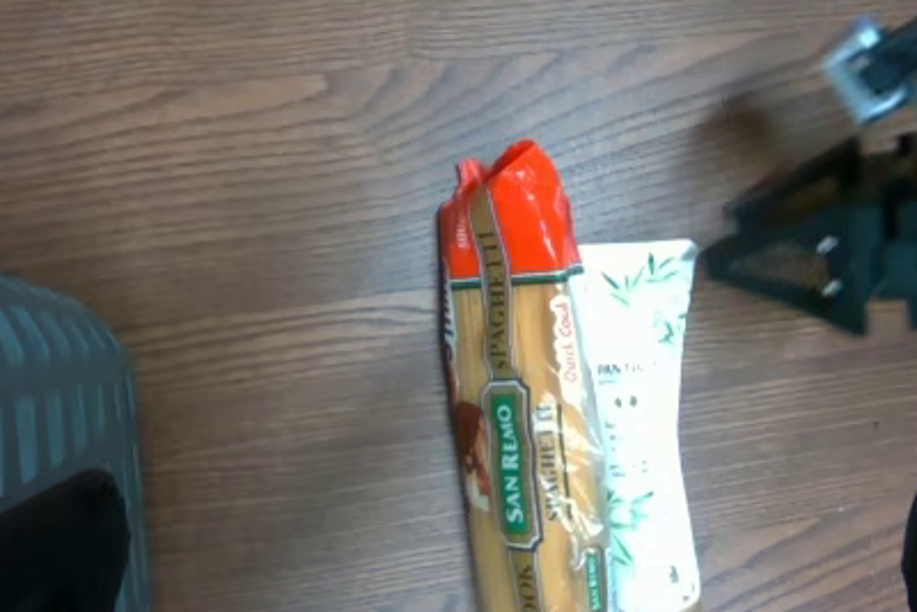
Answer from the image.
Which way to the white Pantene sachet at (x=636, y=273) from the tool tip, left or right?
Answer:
Right.
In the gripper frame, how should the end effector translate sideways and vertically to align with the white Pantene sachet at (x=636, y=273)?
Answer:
2.7 in to the right and 4.3 in down.
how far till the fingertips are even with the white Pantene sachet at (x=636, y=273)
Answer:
10.7 in.
